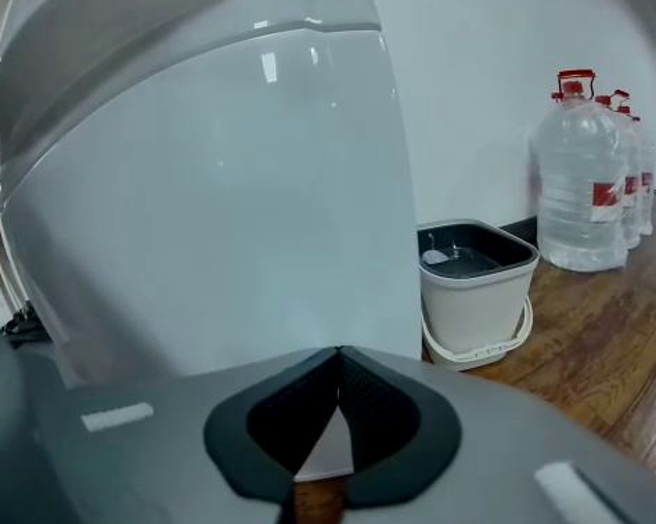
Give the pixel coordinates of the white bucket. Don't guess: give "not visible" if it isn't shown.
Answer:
column 472, row 278
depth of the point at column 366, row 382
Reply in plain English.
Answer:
Its depth is about 8.5 cm.
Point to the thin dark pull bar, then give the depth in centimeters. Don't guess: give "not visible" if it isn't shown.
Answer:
not visible
